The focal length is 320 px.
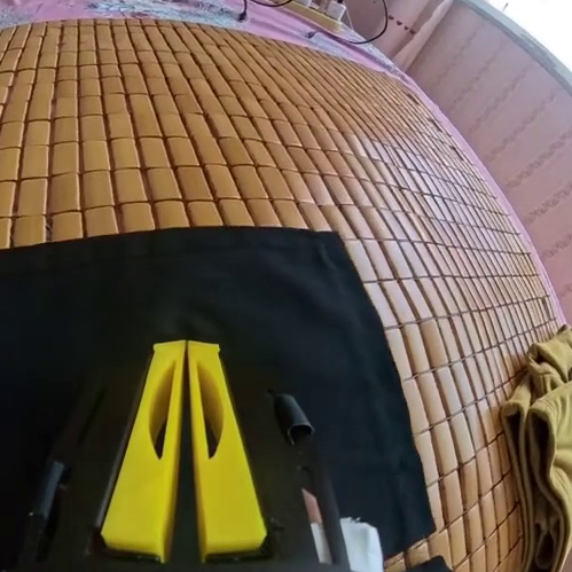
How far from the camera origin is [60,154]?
0.654 ft

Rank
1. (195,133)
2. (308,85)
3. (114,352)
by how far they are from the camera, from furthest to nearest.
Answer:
(308,85), (195,133), (114,352)

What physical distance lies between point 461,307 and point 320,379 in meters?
0.202

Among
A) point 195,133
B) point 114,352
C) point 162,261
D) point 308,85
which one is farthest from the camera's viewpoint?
point 308,85

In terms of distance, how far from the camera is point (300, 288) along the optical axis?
225 millimetres

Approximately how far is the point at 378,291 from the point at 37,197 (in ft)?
0.871

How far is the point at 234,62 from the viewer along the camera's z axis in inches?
15.33

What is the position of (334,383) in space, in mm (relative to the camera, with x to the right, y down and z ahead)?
(32, 60, 201)

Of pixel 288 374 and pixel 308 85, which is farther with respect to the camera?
pixel 308 85

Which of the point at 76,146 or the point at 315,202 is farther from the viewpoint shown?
the point at 315,202

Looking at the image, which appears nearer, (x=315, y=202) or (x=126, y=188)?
(x=126, y=188)

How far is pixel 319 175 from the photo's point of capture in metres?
0.312

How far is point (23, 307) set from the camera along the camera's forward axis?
5.23 inches

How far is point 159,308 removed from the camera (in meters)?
0.170

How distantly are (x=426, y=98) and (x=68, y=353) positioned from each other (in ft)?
3.028

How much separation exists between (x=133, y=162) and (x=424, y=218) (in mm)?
315

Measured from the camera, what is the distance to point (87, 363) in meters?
0.136

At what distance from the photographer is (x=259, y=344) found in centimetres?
18.8

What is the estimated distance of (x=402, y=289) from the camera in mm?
282

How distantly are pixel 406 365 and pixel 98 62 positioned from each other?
0.443 meters

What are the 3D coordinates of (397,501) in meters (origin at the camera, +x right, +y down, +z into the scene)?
(0.085, 0.136, 0.185)

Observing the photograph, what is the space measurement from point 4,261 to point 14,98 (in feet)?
0.690

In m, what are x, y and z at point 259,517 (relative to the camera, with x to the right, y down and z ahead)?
(-0.003, 0.047, 0.056)
